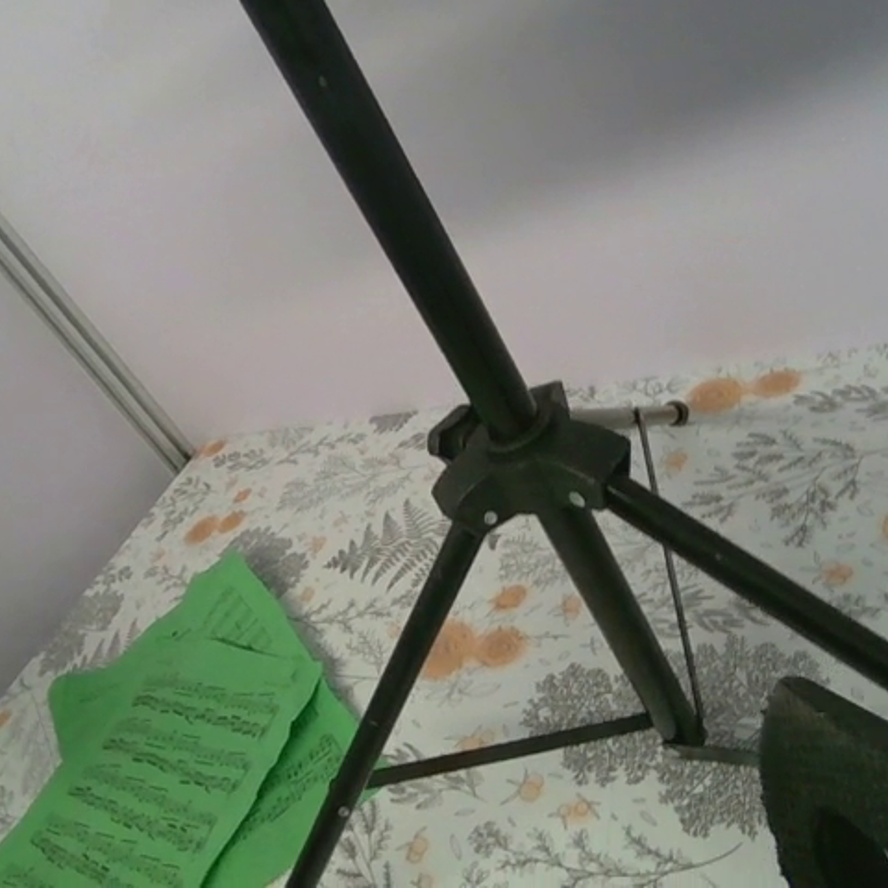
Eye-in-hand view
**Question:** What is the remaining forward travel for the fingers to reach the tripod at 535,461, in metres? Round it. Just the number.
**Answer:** 0.16

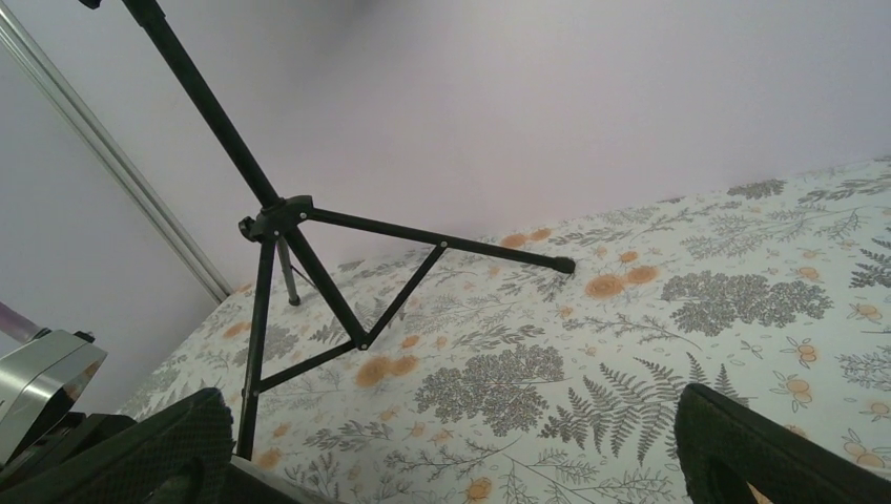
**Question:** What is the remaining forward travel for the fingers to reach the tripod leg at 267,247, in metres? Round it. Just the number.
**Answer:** 0.32

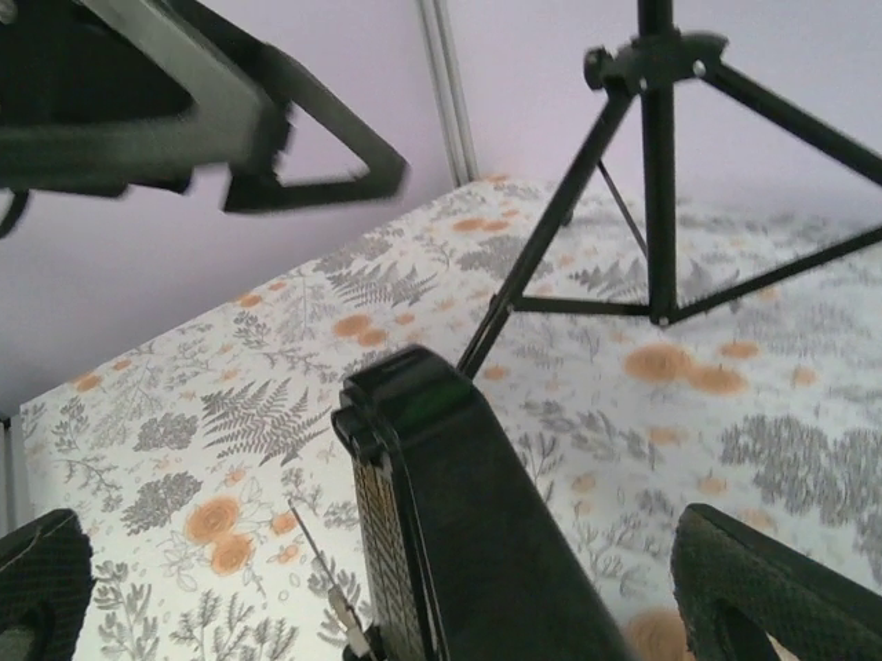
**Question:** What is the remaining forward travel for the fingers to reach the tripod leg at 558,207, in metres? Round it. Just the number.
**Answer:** 0.28

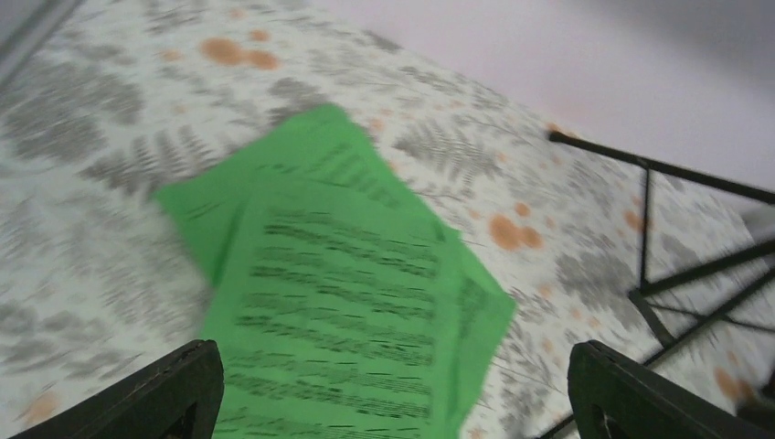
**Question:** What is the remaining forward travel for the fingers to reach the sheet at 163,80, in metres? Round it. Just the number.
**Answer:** 0.30

